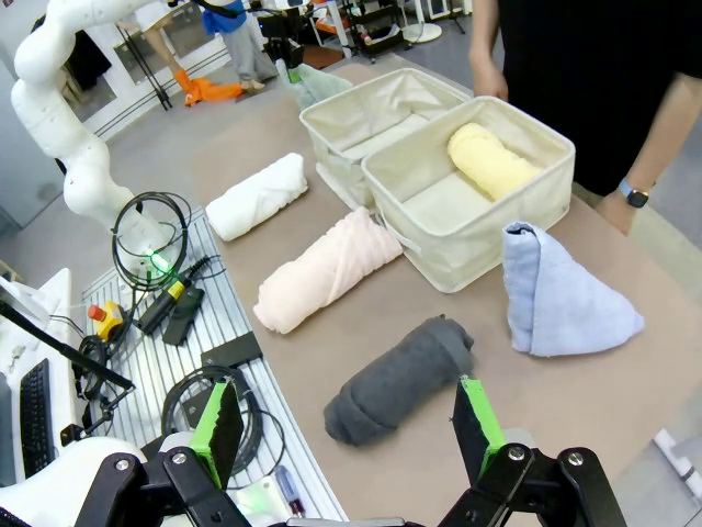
[request] Width of the pink roll located at [357, 246] please.
Options: 8.6 centimetres | 5.6 centimetres | 19.9 centimetres | 13.0 centimetres
[reply] 8.6 centimetres
[request] What does the white towel located at [264, 192] measure across?
Options: 8.8 centimetres | 4.2 centimetres
[reply] 8.8 centimetres
[request] which one is more distant the white towel located at [264, 192] or the dark grey roll located at [430, 359]
Options: the white towel | the dark grey roll
[reply] the white towel
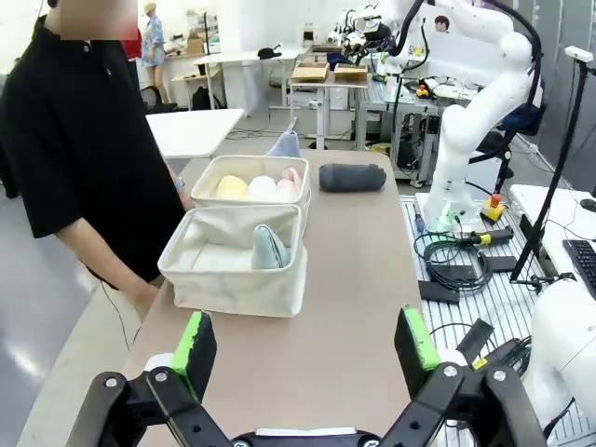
[request] Width of the dark grey towel located at [336, 177] please.
Options: 5.7 centimetres | 8.0 centimetres
[reply] 8.0 centimetres
[request] which one is more distant the dark grey towel located at [336, 177] or the black shirt located at [86, 158]
Options: the black shirt | the dark grey towel
[reply] the dark grey towel
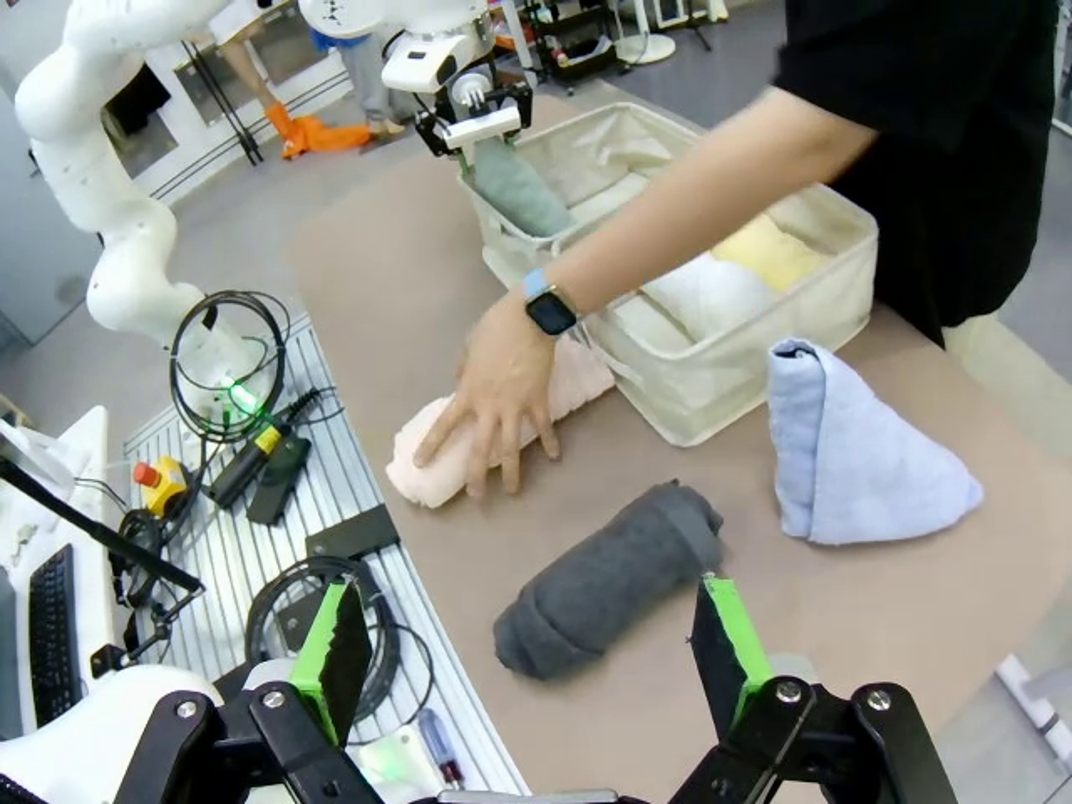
[request] which one is more distant the blue towel located at [861, 478] or the white towel located at [582, 377]
Options: the blue towel | the white towel
[reply] the white towel
